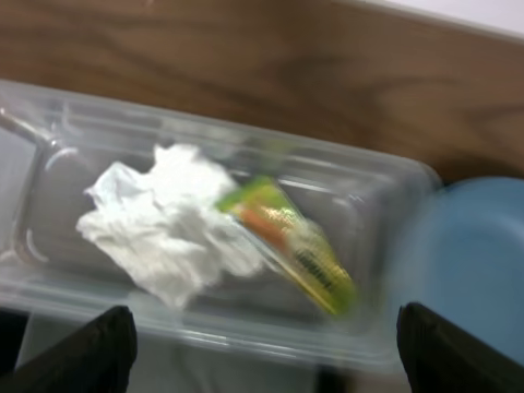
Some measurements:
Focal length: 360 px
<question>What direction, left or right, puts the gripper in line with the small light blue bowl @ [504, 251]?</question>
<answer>right</answer>
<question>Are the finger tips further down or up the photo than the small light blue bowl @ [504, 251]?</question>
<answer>down</answer>
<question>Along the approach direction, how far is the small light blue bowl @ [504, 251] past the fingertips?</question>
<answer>20.2 cm</answer>
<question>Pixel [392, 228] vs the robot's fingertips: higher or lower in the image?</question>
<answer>higher</answer>
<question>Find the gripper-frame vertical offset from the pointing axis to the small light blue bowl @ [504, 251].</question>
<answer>11.8 cm down</answer>
